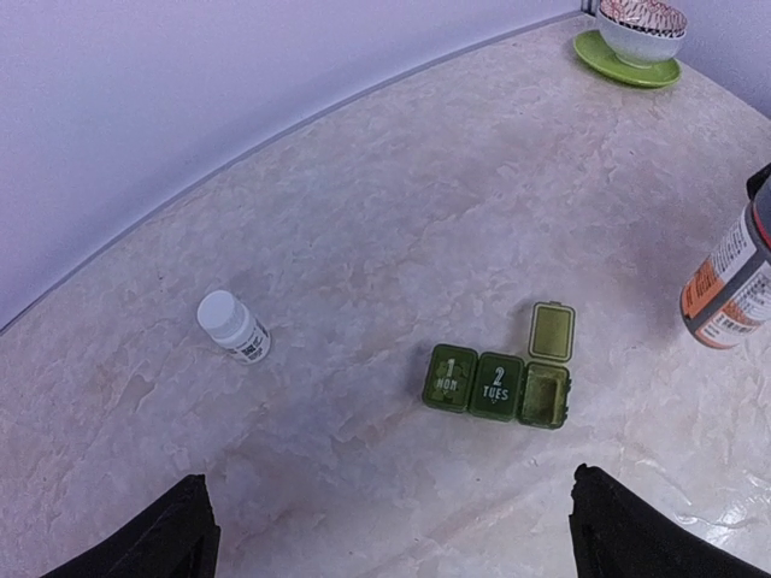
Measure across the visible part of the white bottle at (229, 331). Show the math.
True size ≈ 3.0 cm
Opposite edges: (217, 344), (249, 312)
Apparent size = √((249 − 217)² + (344 − 312)²) = 45 px
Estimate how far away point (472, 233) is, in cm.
33.5
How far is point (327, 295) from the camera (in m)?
0.325
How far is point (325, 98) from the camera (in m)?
0.484
